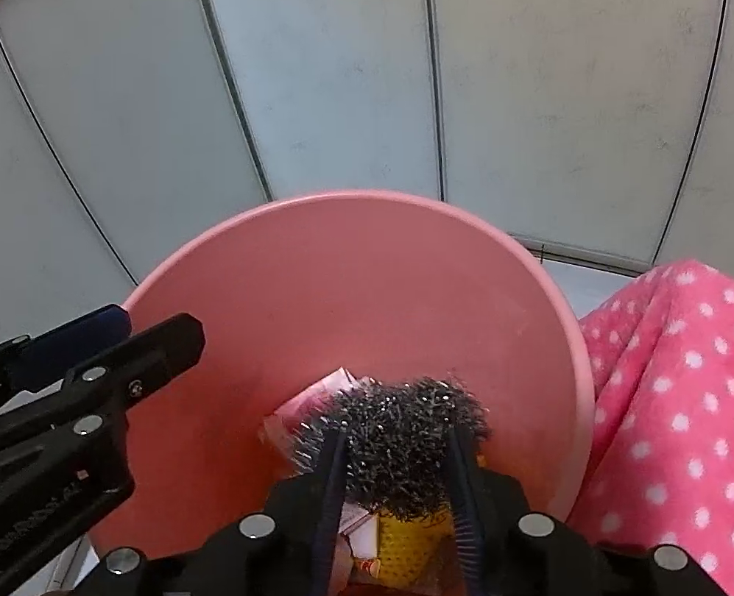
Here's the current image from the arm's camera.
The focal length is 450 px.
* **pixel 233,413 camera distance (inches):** 11.3
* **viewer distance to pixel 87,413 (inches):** 3.7
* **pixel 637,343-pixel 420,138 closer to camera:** pixel 637,343
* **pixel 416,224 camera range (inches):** 9.1
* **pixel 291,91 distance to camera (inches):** 28.3
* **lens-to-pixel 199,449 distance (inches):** 10.1
